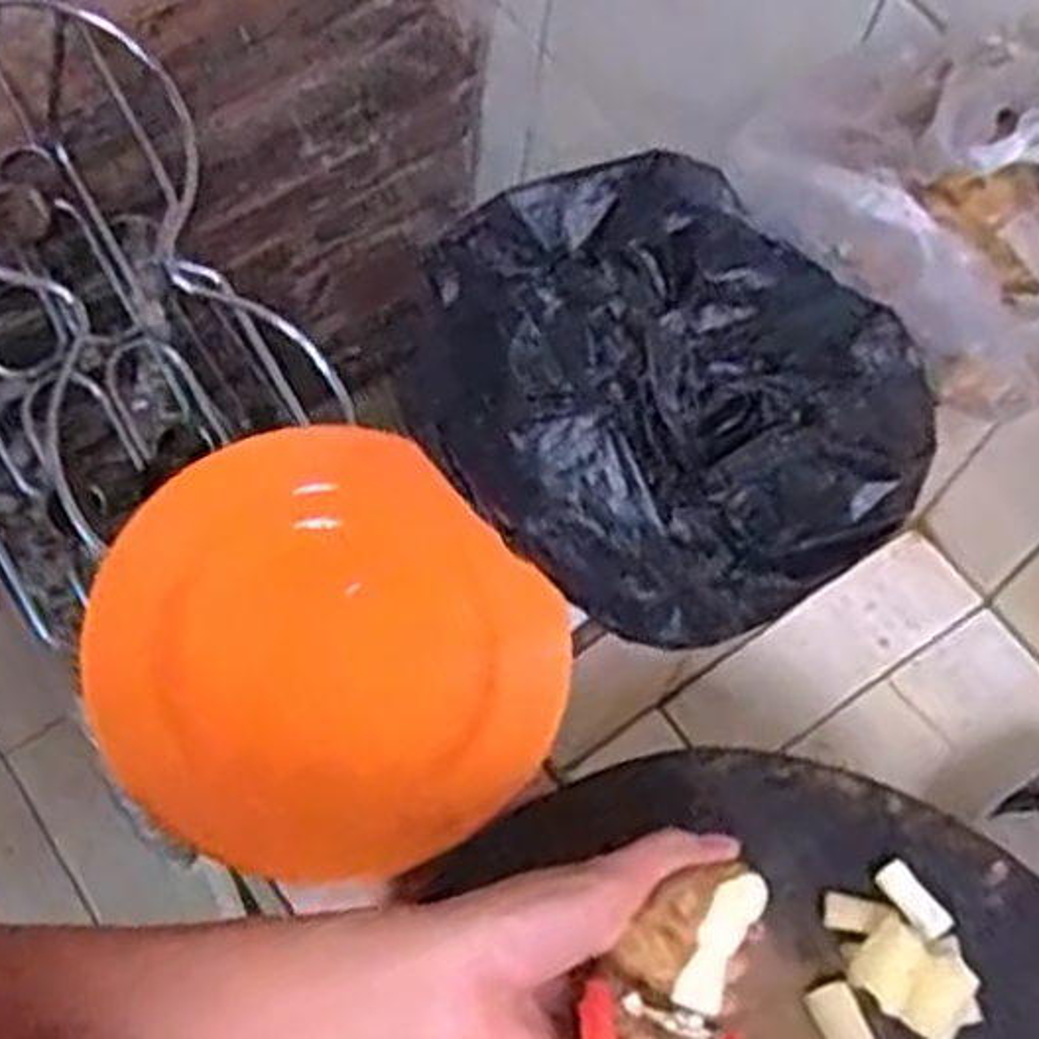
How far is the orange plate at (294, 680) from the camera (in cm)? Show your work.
Edges: (78, 652), (572, 652)
Actual size ≈ 22.6 cm
Apparent size = 572 - 78 = 494 px
Focal length ≈ 1390 px
Distance = focal length × actual size / apparent size = 1390 × 22.6 / 494 = 63.6 cm
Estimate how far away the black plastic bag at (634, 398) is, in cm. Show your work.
Edges: (476, 206), (843, 573)
Actual size ≈ 23.6 cm
Apparent size = √((843 - 476)² + (573 - 206)²) = 519 px
Distance = focal length × actual size / apparent size = 1390 × 23.6 / 519 = 63.2 cm
